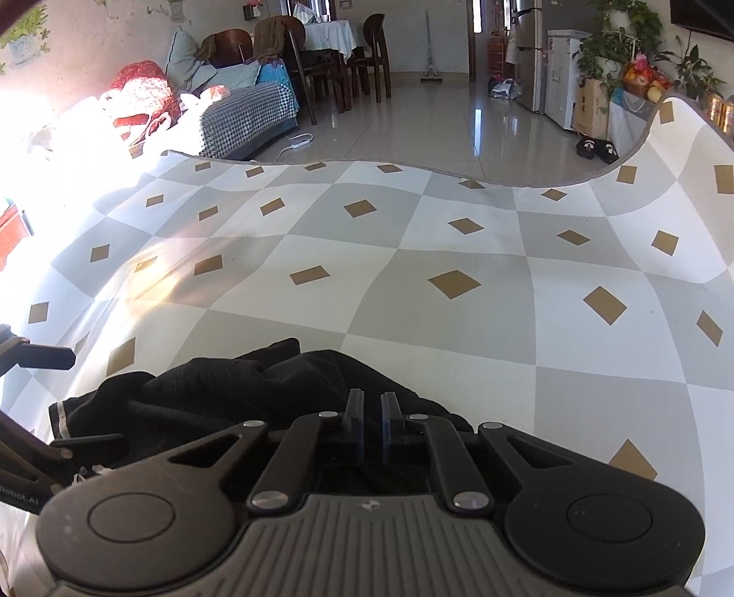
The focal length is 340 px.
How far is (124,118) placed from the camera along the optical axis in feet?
2.953

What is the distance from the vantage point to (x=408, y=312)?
1.083 ft

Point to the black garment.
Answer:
(257,381)

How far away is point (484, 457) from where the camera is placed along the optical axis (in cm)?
8.1

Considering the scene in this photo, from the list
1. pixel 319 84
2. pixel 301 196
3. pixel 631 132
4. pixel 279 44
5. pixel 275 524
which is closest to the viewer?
pixel 275 524

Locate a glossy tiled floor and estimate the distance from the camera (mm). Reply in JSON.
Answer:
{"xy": [441, 120], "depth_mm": 2027}

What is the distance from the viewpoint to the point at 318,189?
612 millimetres

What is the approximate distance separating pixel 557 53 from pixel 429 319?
2499 millimetres

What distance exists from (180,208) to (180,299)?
1.246 ft

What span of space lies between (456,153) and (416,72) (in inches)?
125.11

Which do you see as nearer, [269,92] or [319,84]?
[269,92]

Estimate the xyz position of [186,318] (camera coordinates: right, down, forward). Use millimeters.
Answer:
(-213, -1, 360)

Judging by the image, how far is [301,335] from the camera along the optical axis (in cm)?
32.2

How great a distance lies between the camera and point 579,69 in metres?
1.349

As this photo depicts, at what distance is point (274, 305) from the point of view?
36.1 centimetres

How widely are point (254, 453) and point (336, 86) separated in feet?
9.041

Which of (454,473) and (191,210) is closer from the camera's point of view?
(454,473)

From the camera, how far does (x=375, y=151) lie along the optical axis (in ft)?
5.017

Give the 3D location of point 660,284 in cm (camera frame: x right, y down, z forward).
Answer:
(37.9, -4.6, 32.3)
